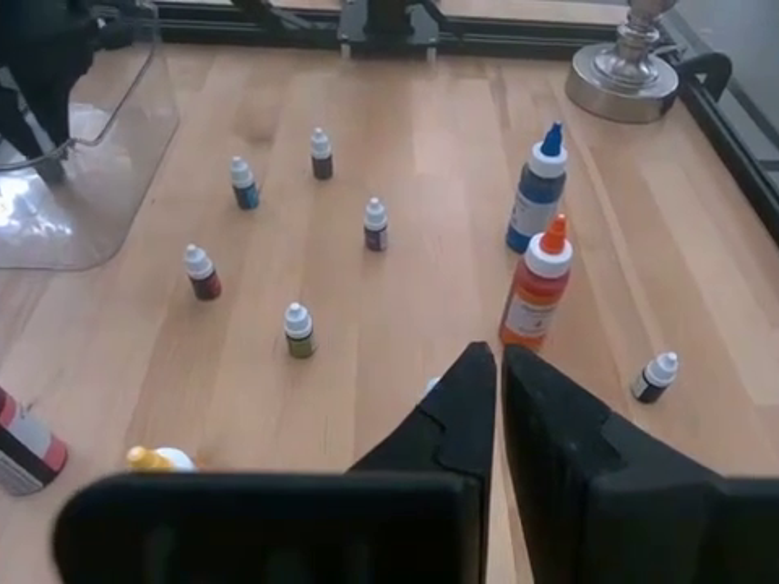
In gripper-forward terms, how far away is the small dark bottle seen at <318, 140> from the tips?
Options: 0.40 m | 0.26 m
0.40 m

my fingertips and the tiny bottle seen at <658, 375>, less than 0.2 m apart?
Options: No | Yes
No

For the next grasp on the small white-capped bottle seen at <375, 221>, shift left or shift right?
Options: right | left
left

What's the planar correction from the current tool axis to the small dark bottle seen at <318, 140>?
Options: left by 0.12 m, up by 0.01 m | right by 0.12 m, up by 0.01 m
left by 0.12 m, up by 0.01 m

Approach-axis distance from fingertips to the small white-capped bottle seen at <375, 221>, please.
Options: 0.32 m | 0.45 m
0.32 m

